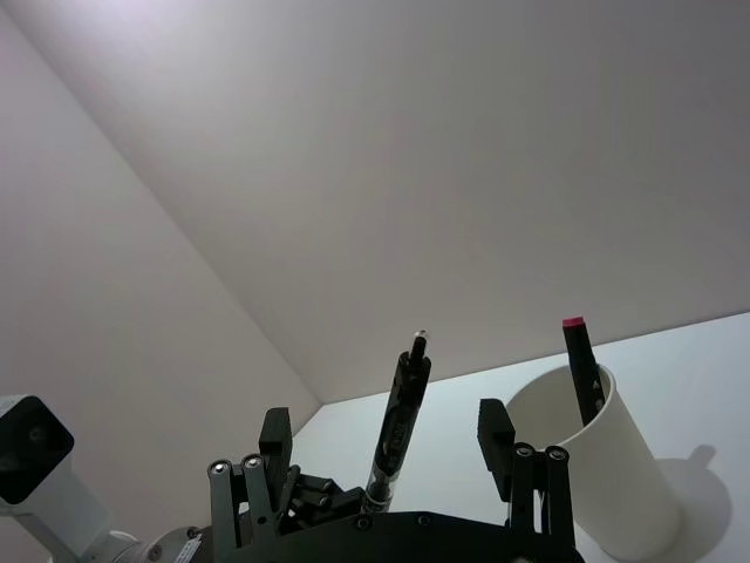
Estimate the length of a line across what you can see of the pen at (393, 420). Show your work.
Actual size ~ 1.2 cm
Endpoints: (383, 418), (414, 425)
Size in the image = sqrt((414 - 383)**2 + (425 - 418)**2) = 32 px
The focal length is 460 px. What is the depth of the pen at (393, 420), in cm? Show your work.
Distance = focal length * actual size / size in the image = 460 * 1.2 / 32 = 17.2 cm
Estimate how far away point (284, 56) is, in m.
0.572
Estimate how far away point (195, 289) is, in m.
0.904
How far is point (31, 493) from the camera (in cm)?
23.4
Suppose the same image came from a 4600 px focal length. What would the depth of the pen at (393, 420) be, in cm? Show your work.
Distance = focal length * actual size / size in the image = 4600 * 1.2 / 32 = 172.5 cm
